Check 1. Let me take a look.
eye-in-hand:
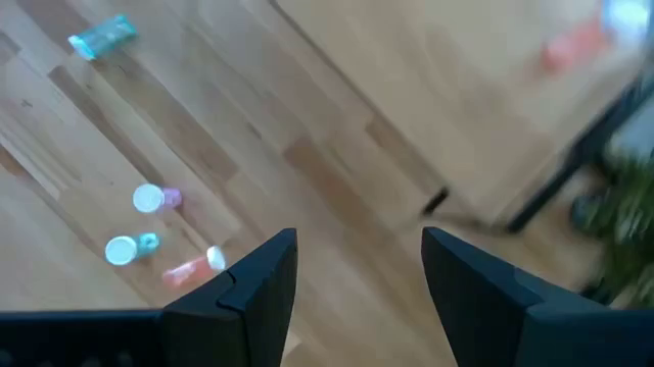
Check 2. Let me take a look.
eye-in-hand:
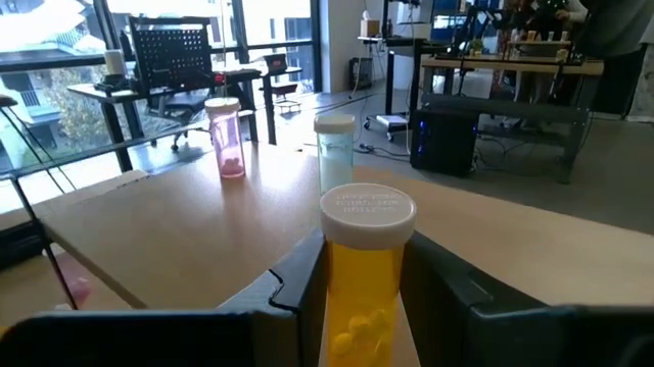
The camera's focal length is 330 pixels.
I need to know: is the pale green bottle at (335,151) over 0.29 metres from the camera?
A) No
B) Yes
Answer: A) No
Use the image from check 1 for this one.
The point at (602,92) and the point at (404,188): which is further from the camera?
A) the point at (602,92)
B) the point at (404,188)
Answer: B) the point at (404,188)
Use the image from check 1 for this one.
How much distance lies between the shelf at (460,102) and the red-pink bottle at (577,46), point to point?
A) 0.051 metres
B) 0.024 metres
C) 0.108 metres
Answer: C) 0.108 metres
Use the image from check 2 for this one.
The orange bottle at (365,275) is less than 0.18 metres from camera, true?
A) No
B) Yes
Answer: B) Yes
